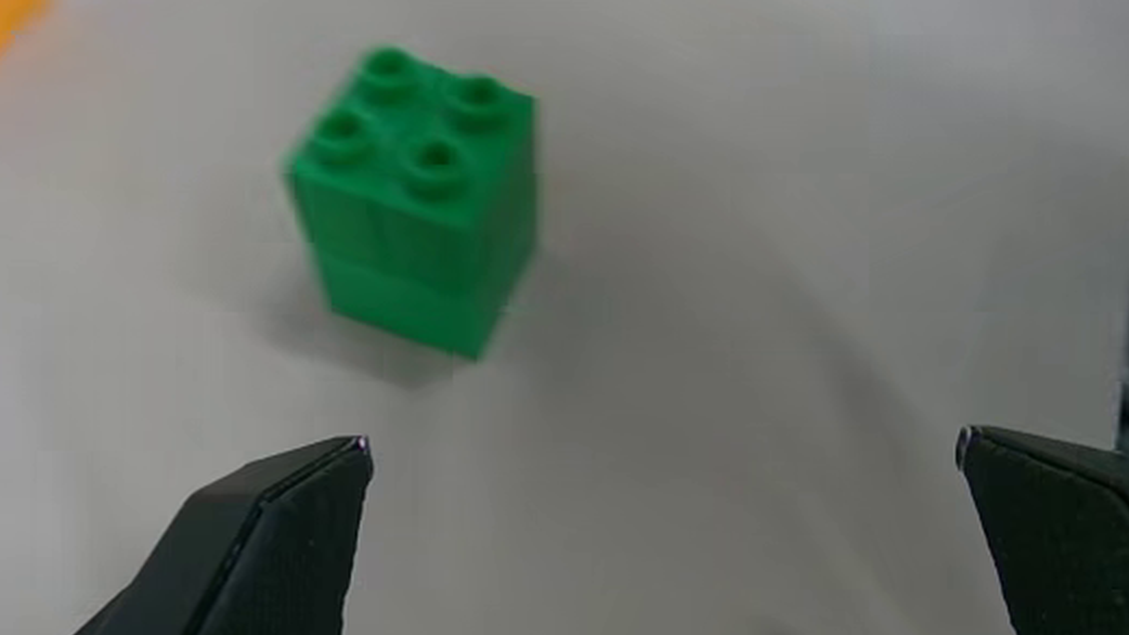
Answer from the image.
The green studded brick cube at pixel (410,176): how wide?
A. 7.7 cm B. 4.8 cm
B
